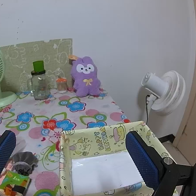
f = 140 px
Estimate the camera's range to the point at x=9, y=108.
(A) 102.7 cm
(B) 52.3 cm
(B) 52.3 cm
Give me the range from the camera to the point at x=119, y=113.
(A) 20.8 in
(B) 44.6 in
(A) 20.8 in
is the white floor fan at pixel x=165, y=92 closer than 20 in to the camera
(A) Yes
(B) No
(B) No
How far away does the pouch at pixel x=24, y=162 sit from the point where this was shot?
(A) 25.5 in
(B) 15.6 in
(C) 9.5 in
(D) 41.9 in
(C) 9.5 in
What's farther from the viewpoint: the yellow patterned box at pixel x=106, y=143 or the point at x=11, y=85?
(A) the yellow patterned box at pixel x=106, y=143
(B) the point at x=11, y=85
(B) the point at x=11, y=85
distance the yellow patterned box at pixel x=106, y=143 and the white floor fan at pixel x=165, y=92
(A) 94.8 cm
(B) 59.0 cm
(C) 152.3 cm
(B) 59.0 cm
